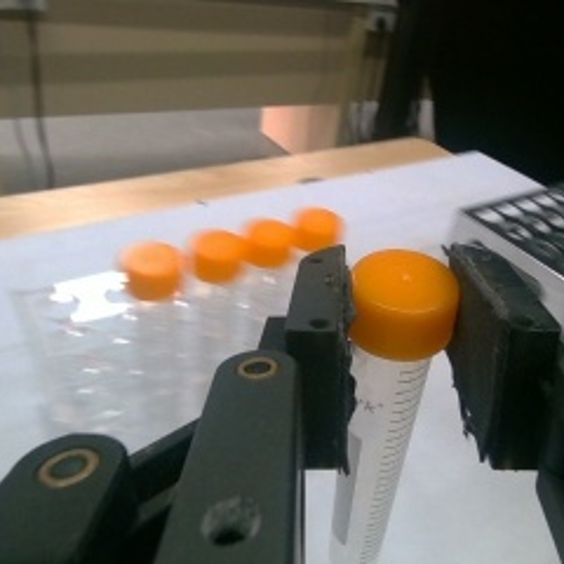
Supposing the image were spun a quarter turn twice, would the orange-capped tube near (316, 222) lie to the right or left of the orange screw cap near (219, 245)?
Left
Suppose each object is pasted where the other one was. Is the orange screw cap near (219, 245) now to the right or left of the orange-capped tube?
Right
